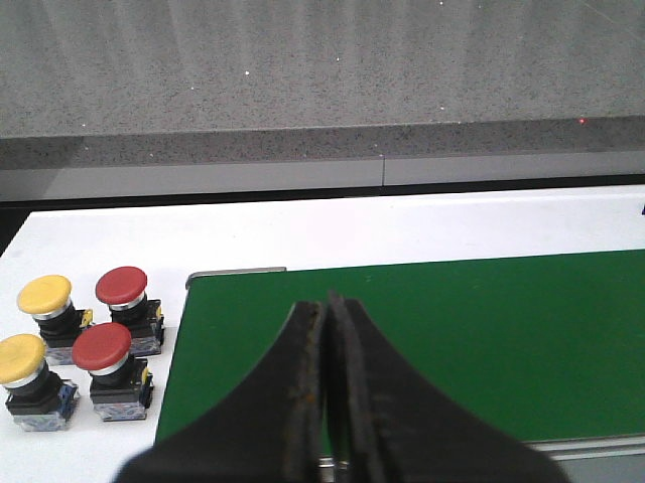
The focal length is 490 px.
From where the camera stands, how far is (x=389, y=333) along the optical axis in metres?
0.348

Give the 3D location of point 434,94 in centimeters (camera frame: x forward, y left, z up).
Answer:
(58.0, -13.0, 14.6)

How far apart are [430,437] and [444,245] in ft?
1.536

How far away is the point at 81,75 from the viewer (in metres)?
0.648

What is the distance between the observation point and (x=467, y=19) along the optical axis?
789mm

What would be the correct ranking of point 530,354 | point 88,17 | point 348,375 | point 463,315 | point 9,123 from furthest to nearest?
point 88,17 → point 9,123 → point 463,315 → point 530,354 → point 348,375

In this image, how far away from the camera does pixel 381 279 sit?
0.387 metres

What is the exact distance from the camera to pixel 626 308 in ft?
1.170

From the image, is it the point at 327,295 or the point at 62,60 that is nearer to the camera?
the point at 327,295

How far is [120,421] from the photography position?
372 millimetres

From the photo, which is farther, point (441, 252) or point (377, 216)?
point (377, 216)

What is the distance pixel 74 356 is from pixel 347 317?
29.0cm

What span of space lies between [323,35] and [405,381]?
2.417 feet

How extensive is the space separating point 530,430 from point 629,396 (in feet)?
0.225

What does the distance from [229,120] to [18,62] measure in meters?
0.369

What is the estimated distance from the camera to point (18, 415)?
35.0cm

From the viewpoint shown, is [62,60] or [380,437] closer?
[380,437]

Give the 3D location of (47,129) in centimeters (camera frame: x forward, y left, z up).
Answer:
(53.4, 29.5, 9.6)

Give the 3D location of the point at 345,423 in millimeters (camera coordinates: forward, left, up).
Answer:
(89, -4, -37)

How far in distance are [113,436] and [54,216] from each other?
0.306 metres

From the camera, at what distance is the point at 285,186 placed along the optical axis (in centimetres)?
58.3

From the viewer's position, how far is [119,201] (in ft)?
1.935

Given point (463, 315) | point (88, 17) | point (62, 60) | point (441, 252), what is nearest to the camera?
point (463, 315)
